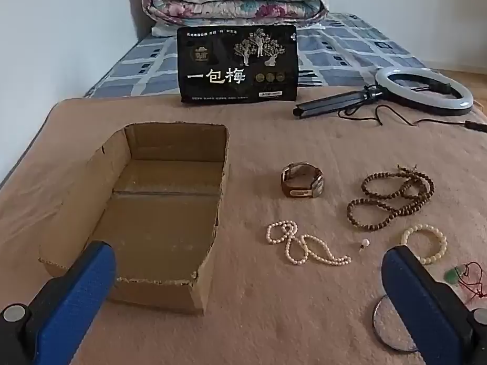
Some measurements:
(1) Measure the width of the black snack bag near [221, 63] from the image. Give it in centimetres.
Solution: About 15.0 cm.
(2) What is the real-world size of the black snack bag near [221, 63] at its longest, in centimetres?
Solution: around 23.5 cm
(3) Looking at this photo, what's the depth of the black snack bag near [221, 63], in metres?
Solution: The black snack bag near [221, 63] sits about 0.613 m away.
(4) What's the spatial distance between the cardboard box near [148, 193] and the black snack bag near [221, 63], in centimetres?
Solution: Roughly 30.9 cm.
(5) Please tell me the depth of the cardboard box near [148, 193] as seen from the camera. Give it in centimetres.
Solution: Roughly 42.2 cm.
